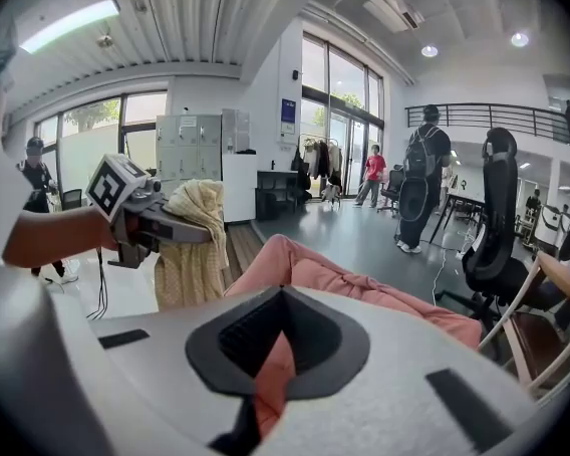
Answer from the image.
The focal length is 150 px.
**Question:** how far away is pixel x=240, y=129 from the camera in this shot
Use a full sentence.
**Answer:** From the viewpoint of this photo, pixel x=240, y=129 is 1.91m away.

**Question:** how far away is pixel x=327, y=240 from the camera in this shot
Use a full sentence.
**Answer:** From the viewpoint of this photo, pixel x=327, y=240 is 1.93m away.

**Question:** how far away is pixel x=344, y=141 from the camera in this shot
Use a full sentence.
**Answer:** From the viewpoint of this photo, pixel x=344, y=141 is 3.63m away.

**Question:** how far away is pixel x=251, y=215 from the camera in this shot
Use a full sentence.
**Answer:** From the viewpoint of this photo, pixel x=251, y=215 is 2.42m away.

**Question:** how far away is pixel x=347, y=285 from the camera in this shot
Use a full sentence.
**Answer:** From the viewpoint of this photo, pixel x=347, y=285 is 0.39m away.

